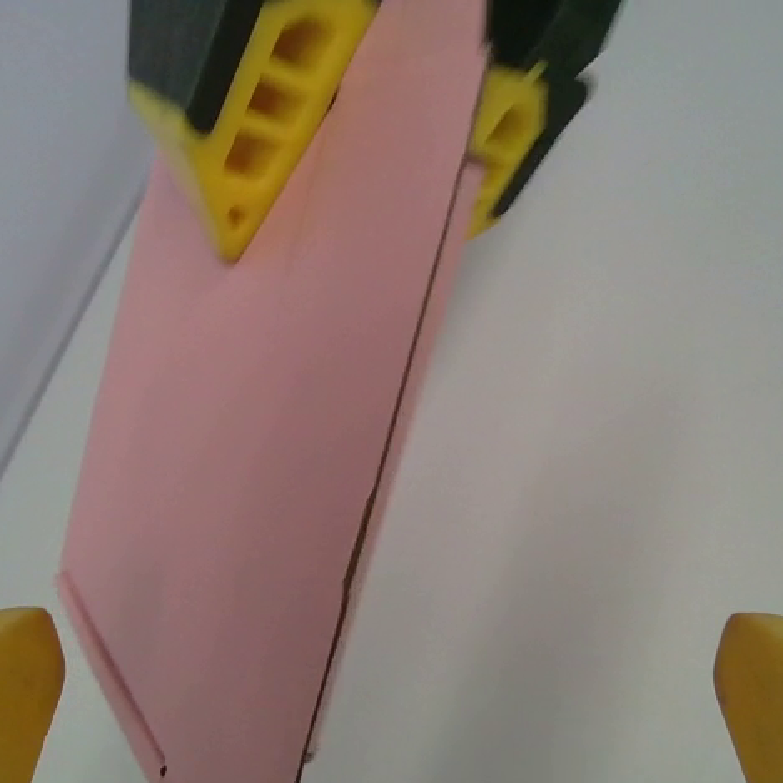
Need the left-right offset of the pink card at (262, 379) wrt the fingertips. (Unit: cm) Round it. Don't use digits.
left three centimetres
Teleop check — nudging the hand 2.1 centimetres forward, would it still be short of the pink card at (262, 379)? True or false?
true
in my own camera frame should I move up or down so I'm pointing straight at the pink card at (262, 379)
up
